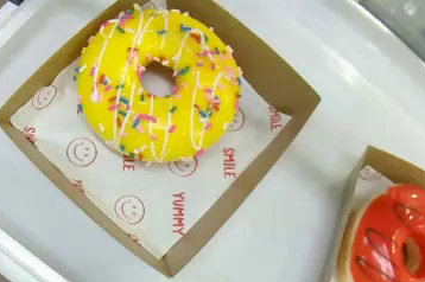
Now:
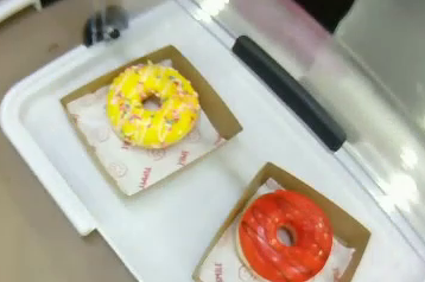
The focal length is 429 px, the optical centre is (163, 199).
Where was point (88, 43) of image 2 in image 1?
out of view
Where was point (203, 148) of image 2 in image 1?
[256, 138]
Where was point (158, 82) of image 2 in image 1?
[163, 41]
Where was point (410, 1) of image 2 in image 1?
out of view
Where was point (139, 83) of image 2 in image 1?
[131, 50]
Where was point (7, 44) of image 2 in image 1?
out of view
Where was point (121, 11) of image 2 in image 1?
out of view
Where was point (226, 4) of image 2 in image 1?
out of view
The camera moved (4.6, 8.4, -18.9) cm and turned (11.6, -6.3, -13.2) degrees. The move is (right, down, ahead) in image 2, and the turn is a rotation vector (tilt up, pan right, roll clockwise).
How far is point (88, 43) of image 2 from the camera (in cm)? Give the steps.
Match in image 1: out of view, so can't triangulate
Estimated depth ≈ 44.0 cm
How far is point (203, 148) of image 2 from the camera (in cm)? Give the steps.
Match in image 1: (256, 138)
Lens distortion: small
Corrected for the turn = (256, 138) rotated by (-11.6, 6.3, 13.2) degrees = (308, 253)
Shift in x = 308 - 203 = 105 px
Pixels from centre = 308 - 163 = 145 px
Depth = (focal length * move right - pixels from centre * move ahead) / shift = (429 * 4.6 - 145 * (-18.9)) / 105 = (1973.4 - (-2740.5)) / 105 = 4713.9 / 105 = 44.9 cm
